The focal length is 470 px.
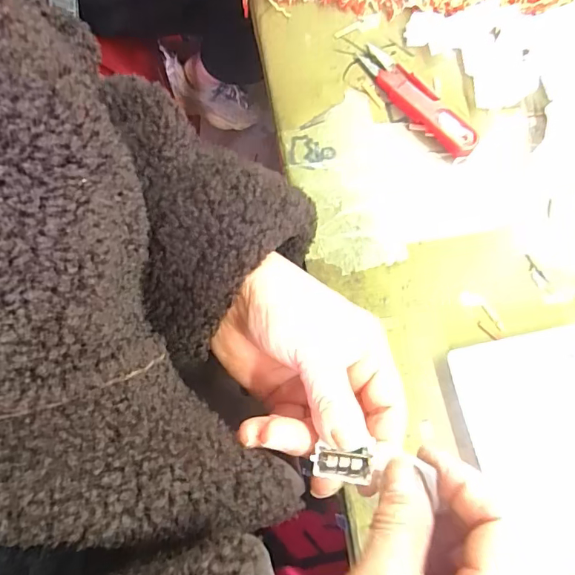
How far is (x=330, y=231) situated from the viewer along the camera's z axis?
31.2cm

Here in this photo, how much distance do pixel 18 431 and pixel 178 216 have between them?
0.121m

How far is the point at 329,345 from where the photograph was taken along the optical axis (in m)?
0.224

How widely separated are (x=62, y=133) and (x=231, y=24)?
599 mm

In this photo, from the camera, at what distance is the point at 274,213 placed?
23.0cm

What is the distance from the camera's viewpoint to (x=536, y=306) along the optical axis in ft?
1.010

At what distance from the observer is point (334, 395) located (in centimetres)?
20.6

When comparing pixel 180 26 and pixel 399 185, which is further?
pixel 180 26

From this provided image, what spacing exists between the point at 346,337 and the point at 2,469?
152 mm

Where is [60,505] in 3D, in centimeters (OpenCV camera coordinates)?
(-6.6, 6.4, 13.5)

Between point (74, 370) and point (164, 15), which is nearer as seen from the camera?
point (74, 370)

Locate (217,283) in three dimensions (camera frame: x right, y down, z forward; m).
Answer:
(-0.032, -0.002, 0.215)

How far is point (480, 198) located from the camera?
0.323 meters

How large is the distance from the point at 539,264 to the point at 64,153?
294 mm

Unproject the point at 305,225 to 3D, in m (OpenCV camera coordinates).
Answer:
(0.010, -0.035, 0.263)

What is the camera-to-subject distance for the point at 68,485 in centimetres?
13.7

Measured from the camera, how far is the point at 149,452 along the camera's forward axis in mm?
157

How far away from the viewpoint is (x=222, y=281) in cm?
21.6

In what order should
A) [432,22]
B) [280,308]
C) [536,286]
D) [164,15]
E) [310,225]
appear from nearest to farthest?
[280,308] → [310,225] → [536,286] → [432,22] → [164,15]

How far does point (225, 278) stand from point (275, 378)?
64mm

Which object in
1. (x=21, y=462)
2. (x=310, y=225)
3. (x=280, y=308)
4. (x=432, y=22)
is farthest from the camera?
(x=432, y=22)

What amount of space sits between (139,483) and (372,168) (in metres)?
0.251

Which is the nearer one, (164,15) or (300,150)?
(300,150)
